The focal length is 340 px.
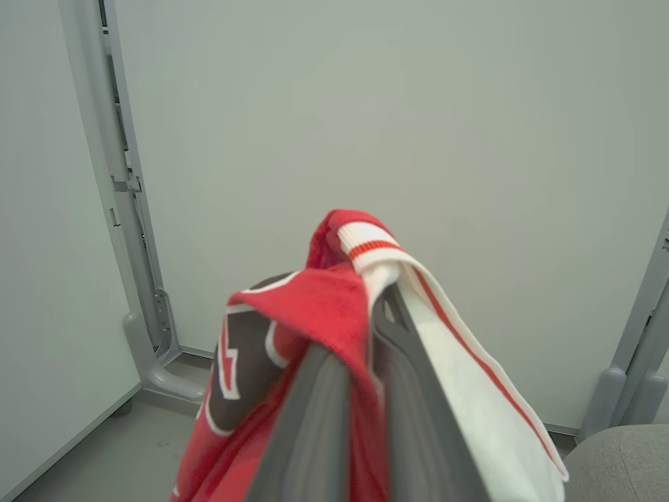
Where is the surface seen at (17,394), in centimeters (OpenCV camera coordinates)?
(-49.2, 22.2, 53.3)

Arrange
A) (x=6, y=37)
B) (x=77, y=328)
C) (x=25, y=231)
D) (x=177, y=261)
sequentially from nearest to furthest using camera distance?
(x=6, y=37) < (x=25, y=231) < (x=77, y=328) < (x=177, y=261)

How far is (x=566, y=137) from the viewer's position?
18.91 inches

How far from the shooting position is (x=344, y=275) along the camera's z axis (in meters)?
0.10

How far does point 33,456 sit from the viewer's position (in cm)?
56.2

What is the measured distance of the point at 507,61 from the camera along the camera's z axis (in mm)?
470

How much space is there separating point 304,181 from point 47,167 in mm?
402

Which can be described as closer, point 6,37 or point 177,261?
point 6,37

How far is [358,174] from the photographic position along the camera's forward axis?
23.49 inches

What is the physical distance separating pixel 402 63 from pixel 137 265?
26.42 inches

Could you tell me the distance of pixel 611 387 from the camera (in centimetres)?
56.6

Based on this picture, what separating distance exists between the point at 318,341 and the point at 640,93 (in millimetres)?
605

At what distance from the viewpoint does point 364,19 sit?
49.9cm

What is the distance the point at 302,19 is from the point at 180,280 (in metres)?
0.60

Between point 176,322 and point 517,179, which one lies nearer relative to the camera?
point 517,179

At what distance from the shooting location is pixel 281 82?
574mm

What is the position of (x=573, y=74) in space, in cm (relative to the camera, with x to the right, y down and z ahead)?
(33.8, -24.9, 45.1)

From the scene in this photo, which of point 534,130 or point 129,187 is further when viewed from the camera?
point 129,187

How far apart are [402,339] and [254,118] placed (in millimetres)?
611

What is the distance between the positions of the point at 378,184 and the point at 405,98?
143 mm

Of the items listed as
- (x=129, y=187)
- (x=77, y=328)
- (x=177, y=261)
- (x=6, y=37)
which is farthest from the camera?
(x=177, y=261)

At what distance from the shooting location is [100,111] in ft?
1.97

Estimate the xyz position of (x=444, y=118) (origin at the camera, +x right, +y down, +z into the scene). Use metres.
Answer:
(0.173, -0.209, 0.523)
